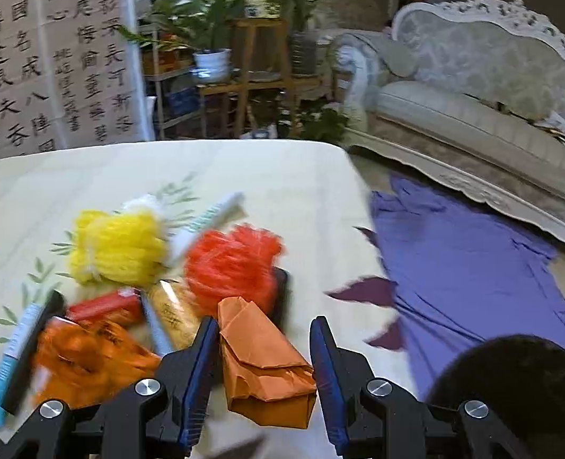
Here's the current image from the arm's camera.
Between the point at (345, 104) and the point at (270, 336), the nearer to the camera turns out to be the point at (270, 336).
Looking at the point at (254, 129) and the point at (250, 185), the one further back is the point at (254, 129).
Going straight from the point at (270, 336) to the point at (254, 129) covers 1.5 m.
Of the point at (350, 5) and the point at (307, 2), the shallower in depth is the point at (307, 2).
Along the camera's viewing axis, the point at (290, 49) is 1.3 m out.
